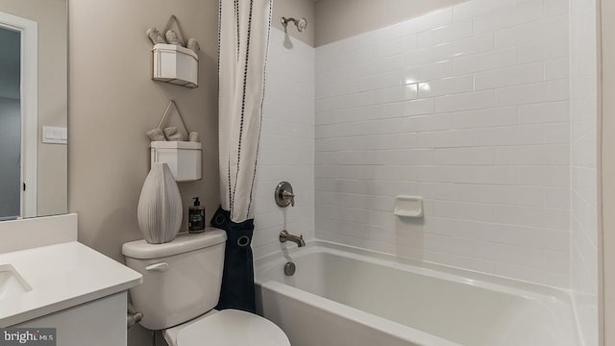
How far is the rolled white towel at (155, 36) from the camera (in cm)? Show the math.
Opposite edges: (151, 27), (158, 44)
Real size ≈ 8.1 cm
Size in the image = √((158 - 151)² + (44 - 27)²) = 18 px
Focal length ≈ 280 px
Distance = focal length × real size / size in the image = 280 × 8.1 / 18 = 126.0 cm
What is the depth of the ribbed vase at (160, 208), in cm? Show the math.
Opposite edges: (160, 162), (160, 244)
Real size ≈ 33.6 cm
Size in the image = 244 - 162 = 82 px
Distance = focal length × real size / size in the image = 280 × 33.6 / 82 = 114.7 cm
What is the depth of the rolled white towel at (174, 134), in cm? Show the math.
Opposite edges: (164, 134), (182, 134)
Real size ≈ 8.7 cm
Size in the image = 182 - 164 = 18 px
Distance = focal length × real size / size in the image = 280 × 8.7 / 18 = 135.3 cm
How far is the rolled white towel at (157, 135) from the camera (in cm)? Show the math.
Opposite edges: (146, 134), (163, 134)
Real size ≈ 8.1 cm
Size in the image = 163 - 146 = 17 px
Distance = focal length × real size / size in the image = 280 × 8.1 / 17 = 133.4 cm
